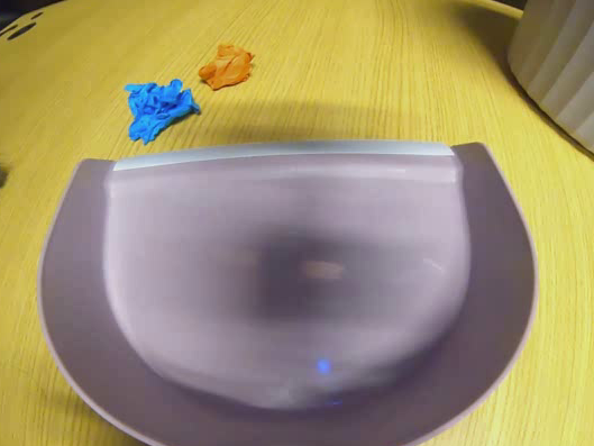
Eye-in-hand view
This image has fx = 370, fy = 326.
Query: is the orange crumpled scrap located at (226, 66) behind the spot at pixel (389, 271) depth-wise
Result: yep
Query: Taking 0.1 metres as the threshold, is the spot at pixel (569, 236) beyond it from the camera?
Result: yep
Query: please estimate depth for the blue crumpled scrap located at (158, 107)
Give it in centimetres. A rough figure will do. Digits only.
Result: 20
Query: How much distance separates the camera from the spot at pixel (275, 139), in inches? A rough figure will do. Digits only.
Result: 8
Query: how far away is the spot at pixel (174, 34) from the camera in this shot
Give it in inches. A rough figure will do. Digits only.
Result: 11
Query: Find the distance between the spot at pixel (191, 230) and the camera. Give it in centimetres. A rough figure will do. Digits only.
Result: 16
